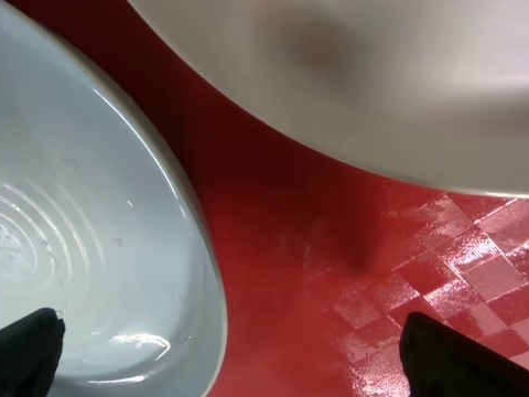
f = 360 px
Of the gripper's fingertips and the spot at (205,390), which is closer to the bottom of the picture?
the spot at (205,390)
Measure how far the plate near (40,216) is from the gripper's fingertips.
3.2 inches
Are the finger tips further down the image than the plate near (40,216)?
yes
